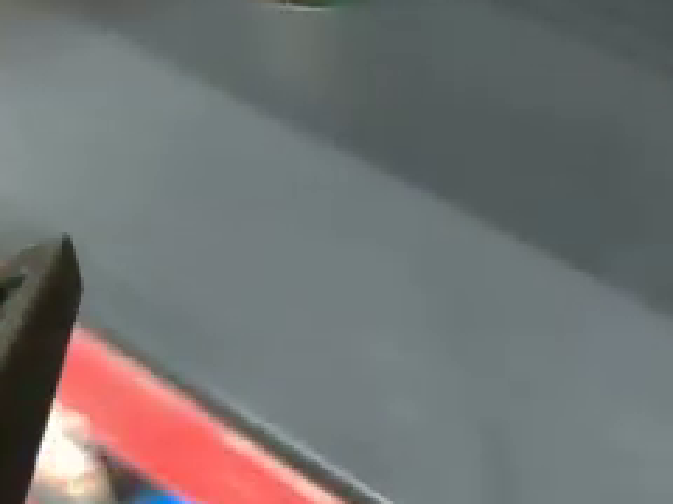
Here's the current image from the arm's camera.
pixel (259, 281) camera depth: 14.8 inches
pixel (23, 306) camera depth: 4.2 inches
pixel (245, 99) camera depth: 17.5 inches
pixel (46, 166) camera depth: 16.4 inches
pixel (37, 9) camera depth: 19.2 inches
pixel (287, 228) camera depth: 15.5 inches
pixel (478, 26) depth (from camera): 18.7 inches
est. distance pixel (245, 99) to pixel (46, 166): 3.8 inches
